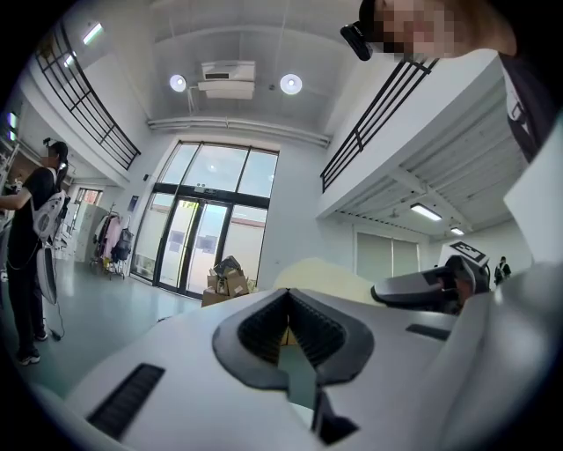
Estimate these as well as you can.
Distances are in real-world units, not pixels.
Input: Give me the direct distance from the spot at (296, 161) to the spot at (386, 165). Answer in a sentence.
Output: The segment joining the spot at (296, 161) and the spot at (386, 165) has a length of 8.8 feet.
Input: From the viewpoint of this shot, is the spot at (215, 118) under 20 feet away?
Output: Yes.
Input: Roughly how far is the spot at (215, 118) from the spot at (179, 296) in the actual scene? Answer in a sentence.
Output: A string stretched from the spot at (215, 118) to the spot at (179, 296) would measure 15.7 feet.
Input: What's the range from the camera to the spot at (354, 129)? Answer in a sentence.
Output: The z-distance from the camera to the spot at (354, 129) is 6.7 feet.
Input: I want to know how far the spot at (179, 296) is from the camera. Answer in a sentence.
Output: Seen from the camera, the spot at (179, 296) lies at a depth of 7.7 feet.
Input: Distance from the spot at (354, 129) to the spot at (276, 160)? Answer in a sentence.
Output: Measured in 3D, the distance from the spot at (276, 160) to the spot at (354, 129) is 7.7 feet.
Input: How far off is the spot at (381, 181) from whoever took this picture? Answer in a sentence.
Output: The camera is separated from the spot at (381, 181) by 6.0 feet.
